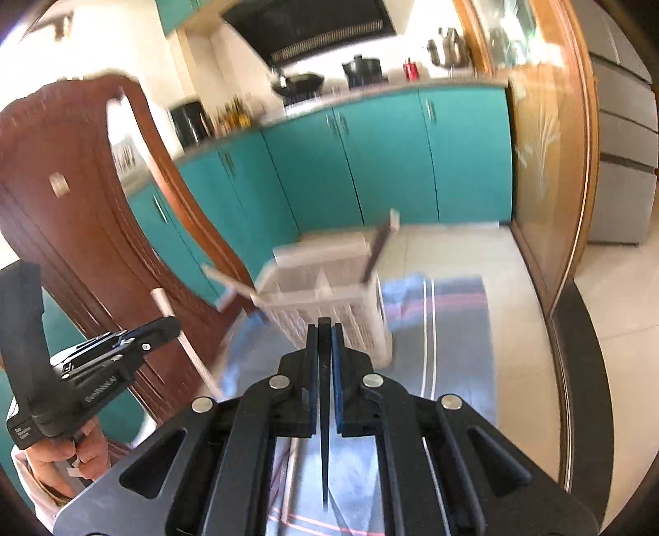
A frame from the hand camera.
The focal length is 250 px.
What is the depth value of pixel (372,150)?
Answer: Around 1119 millimetres
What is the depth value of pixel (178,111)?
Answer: Around 919 millimetres
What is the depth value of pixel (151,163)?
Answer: Around 310 millimetres
